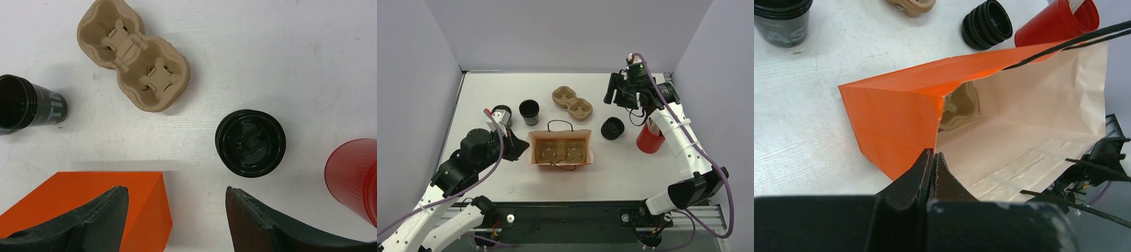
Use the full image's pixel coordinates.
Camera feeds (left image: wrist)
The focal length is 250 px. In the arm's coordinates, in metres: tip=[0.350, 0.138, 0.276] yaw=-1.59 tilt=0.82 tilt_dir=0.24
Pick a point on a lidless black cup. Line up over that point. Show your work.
Lidless black cup: pixel (22, 102)
Spot straight below the gripper: (214, 146)
Error right in the image: about -0.325 m
Error up in the image: about 0.070 m
Image right, in the arm's axes = (cos(yaw), sin(yaw)) = (cos(-1.59), sin(-1.59)) = (-0.019, -1.000)
Image up, in the arm's axes = (-sin(yaw), cos(yaw)) = (1.000, -0.019)
Move = error right * image right + error up * image up = -0.325 * (-0.019, -1.000) + 0.070 * (1.000, -0.019) = (0.076, 0.324) m
New position = tip + move = (0.350, 0.138) + (0.076, 0.324) = (0.426, 0.462) m
Length of the move = sqrt(0.076^2 + 0.324^2) = 0.333 m
Lined up to begin with (within 0.02 m)? 0.333 >= 0.02, so no
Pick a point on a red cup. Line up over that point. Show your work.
Red cup: pixel (355, 177)
Spot straight below the gripper: (214, 146)
Error right in the image: about 0.162 m
Error up in the image: about -0.026 m
Image right, in the arm's axes = (cos(yaw), sin(yaw)) = (cos(-1.59), sin(-1.59)) = (-0.019, -1.000)
Image up, in the arm's axes = (-sin(yaw), cos(yaw)) = (1.000, -0.019)
Move = error right * image right + error up * image up = 0.162 * (-0.019, -1.000) + (-0.026) * (1.000, -0.019) = (-0.029, -0.162) m
New position = tip + move = (0.350, 0.138) + (-0.029, -0.162) = (0.321, -0.024) m
Length of the move = sqrt((-0.029)^2 + (-0.162)^2) = 0.165 m
Lined up to begin with (within 0.02 m)? 0.165 >= 0.02, so no
